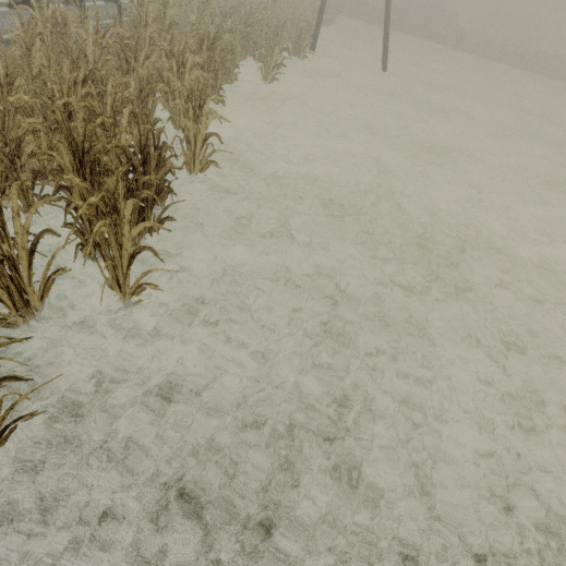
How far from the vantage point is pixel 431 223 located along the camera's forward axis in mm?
7257

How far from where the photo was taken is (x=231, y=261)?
5.06 metres

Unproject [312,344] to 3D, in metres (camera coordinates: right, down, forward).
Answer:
(0.36, 0.74, 4.28)

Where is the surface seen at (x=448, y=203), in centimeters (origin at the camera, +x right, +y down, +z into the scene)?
(392, -189, 817)

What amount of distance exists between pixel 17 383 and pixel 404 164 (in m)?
9.44

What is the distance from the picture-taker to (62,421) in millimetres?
3082

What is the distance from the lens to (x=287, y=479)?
3.12 m

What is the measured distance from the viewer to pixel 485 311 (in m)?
5.47

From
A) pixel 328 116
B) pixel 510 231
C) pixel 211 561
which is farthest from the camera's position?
pixel 328 116

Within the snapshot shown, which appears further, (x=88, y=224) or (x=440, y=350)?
(x=440, y=350)

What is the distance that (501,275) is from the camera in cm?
633

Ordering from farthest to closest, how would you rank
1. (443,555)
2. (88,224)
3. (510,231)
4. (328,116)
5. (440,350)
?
(328,116), (510,231), (440,350), (88,224), (443,555)

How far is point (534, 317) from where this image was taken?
18.4 feet

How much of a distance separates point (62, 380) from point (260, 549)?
2294mm

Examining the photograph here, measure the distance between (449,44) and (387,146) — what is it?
32.4 metres

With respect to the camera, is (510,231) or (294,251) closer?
(294,251)

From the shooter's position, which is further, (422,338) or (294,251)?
(294,251)

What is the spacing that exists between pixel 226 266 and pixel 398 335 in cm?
255

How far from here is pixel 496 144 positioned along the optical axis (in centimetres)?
1282

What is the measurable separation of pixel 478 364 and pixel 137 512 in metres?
4.19

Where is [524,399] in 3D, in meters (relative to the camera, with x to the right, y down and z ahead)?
(2.99, 1.44, 4.34)

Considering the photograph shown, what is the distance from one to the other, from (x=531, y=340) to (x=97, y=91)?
762 cm

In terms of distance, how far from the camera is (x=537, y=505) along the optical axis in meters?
3.41
